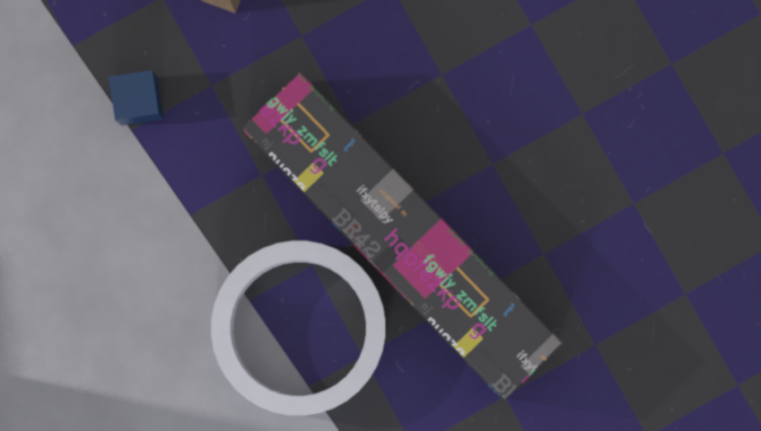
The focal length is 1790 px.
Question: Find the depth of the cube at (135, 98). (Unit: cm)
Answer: about 100.6 cm

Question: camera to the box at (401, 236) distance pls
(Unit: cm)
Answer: about 98.7 cm

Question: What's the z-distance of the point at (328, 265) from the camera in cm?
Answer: about 99.9 cm

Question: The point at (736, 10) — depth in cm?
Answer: about 103.6 cm

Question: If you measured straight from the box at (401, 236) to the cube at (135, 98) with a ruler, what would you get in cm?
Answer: about 16.9 cm

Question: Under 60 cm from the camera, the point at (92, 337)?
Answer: no

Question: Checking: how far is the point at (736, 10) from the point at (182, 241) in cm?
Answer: about 34.6 cm

